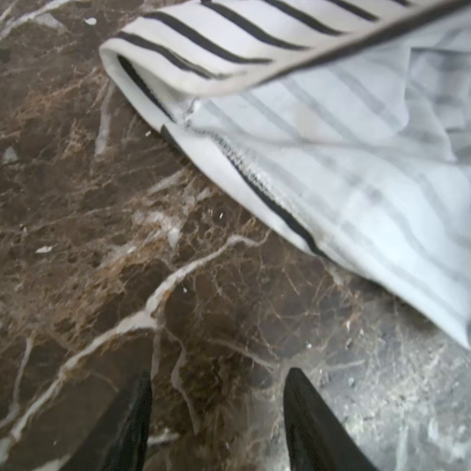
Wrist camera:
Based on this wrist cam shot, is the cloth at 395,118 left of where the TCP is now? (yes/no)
no

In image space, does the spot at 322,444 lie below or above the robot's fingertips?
below

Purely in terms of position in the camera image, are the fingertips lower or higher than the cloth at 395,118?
lower

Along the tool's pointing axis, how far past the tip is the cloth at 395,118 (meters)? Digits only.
0.071

